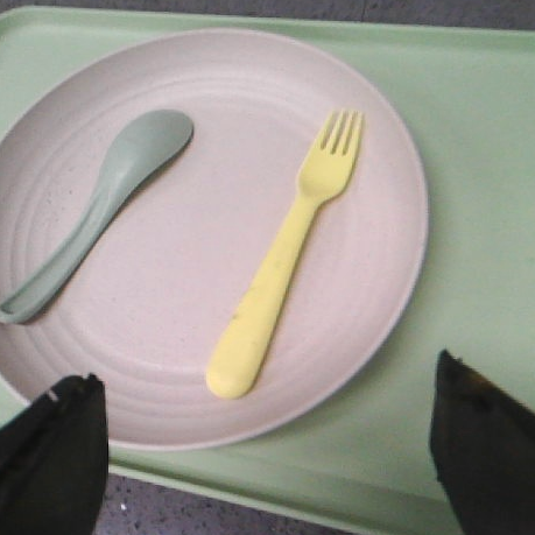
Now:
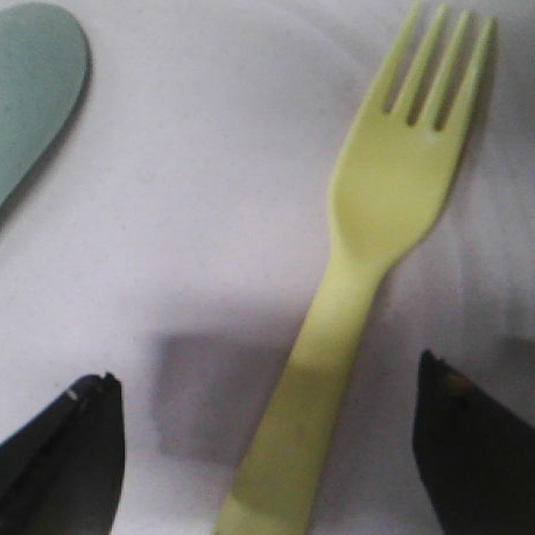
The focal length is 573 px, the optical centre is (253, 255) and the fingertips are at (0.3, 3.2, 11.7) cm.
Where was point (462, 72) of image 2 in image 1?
[352, 133]
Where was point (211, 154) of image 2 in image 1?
[244, 165]
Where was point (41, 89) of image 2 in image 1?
[171, 135]
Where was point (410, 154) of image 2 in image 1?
[332, 163]
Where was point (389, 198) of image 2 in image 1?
[322, 176]
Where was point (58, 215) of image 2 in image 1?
[169, 187]
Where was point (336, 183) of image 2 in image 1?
[300, 170]
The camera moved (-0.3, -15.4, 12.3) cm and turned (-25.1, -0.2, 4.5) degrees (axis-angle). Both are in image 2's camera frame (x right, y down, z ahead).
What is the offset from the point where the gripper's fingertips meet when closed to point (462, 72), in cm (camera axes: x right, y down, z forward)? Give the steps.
Match in image 1: (352, 133)
Lens distortion: small
Without the rotation = (352, 133) rotated by (25.1, 0.2, -4.5) degrees = (353, -189)
Disparity in y = -189 - 72 = -261 px
Pixels from centre = -189 - 255 = -444 px
Depth = (focal length * move down - pixels from centre * move ahead) / disparity = (573 * (-15.4) - (-444) * 12.3) / (-261) = (-8824.2 - (-5461.2)) / (-261) = -3363 / (-261) = 12.9 cm
Right of the camera = (x - centre x) * depth / focal length = (462 - 253) * 12.9 / 573 = 4.7 cm
Down from the camera = (y - centre y) * depth / focal length = (72 - 255) * 12.9 / 573 = -4.1 cm
From the fingertips = (right, down, depth) - fingertips = (4.7, -4.1, 12.9) - (0.3, 3.2, 11.7) = (4.4, -7.3, 1.2) cm
Would the fingertips close on that exact spot? no
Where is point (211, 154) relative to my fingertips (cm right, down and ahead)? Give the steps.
Match in image 1: (244, 165)
Lens distortion: small
Without the rotation = (244, 165) rotated by (25.1, 0.2, -4.5) degrees = (225, -130)
Disparity in y = -130 - 154 = -284 px
Pixels from centre = -130 - 255 = -385 px
Depth = (focal length * move down - pixels from centre * move ahead) / disparity = (573 * (-15.4) - (-385) * 12.3) / (-284) = (-8824.2 - (-4735.5)) / (-284) = -4088.7 / (-284) = 14.4 cm
Right of the camera = (x - centre x) * depth / focal length = (211 - 253) * 14.4 / 573 = -1.1 cm
Down from the camera = (y - centre y) * depth / focal length = (154 - 255) * 14.4 / 573 = -2.5 cm
From the fingertips = (right, down, depth) - fingertips = (-1.1, -2.5, 14.4) - (0.3, 3.2, 11.7) = (-1.4, -5.7, 2.7) cm
Would the fingertips close on that exact spot? no
